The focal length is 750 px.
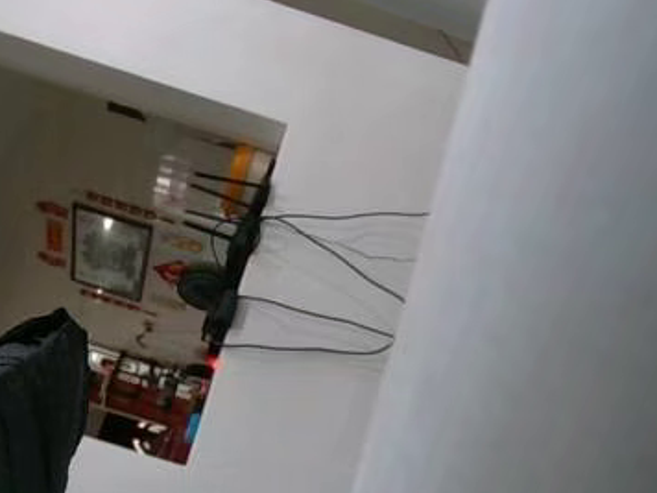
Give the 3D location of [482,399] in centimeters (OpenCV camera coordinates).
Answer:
(1.5, 1.5, 7.4)

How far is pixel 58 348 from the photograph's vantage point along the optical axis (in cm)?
9.2

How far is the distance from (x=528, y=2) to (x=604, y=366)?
41 mm

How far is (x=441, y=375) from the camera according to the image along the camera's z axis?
3.18 inches

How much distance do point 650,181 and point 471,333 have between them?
2.2cm

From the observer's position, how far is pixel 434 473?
0.260ft

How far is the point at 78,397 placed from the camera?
9.7cm

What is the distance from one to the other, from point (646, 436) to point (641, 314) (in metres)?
0.010

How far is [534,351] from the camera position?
0.069 metres

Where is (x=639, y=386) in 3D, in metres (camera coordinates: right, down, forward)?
(0.026, 0.012, 0.063)

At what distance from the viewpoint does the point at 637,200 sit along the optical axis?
0.223 ft

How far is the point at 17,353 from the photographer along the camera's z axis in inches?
3.36

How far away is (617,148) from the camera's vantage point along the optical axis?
0.070 m

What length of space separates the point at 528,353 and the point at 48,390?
0.054m

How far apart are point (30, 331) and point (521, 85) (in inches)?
2.66

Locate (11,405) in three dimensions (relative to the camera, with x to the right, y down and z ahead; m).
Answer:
(-0.034, 0.017, 0.076)

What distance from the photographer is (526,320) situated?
6.9 centimetres
